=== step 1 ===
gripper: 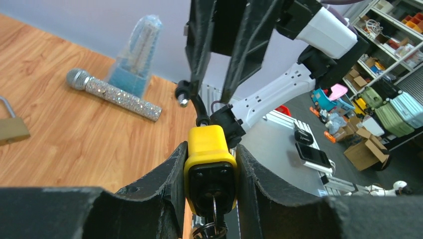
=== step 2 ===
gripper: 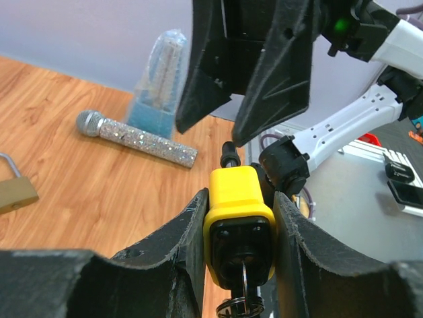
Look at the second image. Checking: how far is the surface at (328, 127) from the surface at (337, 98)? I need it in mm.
335

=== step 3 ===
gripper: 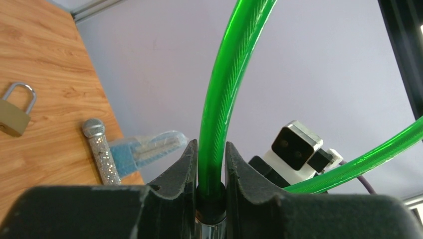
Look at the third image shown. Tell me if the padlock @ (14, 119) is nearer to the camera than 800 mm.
yes

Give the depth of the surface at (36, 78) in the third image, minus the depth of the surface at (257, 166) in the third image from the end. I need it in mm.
363

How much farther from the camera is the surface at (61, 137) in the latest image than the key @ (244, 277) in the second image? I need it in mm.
363

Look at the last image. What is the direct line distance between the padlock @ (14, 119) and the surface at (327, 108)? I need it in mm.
810

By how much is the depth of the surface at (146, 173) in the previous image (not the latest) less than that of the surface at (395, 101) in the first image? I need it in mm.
2573

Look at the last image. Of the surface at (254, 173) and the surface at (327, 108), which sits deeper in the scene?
surface at (327, 108)

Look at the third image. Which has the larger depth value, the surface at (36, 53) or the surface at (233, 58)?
surface at (36, 53)

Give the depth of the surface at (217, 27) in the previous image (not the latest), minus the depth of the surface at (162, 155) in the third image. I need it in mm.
-376

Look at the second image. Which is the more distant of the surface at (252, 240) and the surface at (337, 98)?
surface at (337, 98)

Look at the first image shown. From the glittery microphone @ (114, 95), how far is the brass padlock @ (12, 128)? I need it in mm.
203

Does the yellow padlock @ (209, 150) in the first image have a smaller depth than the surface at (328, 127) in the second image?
yes

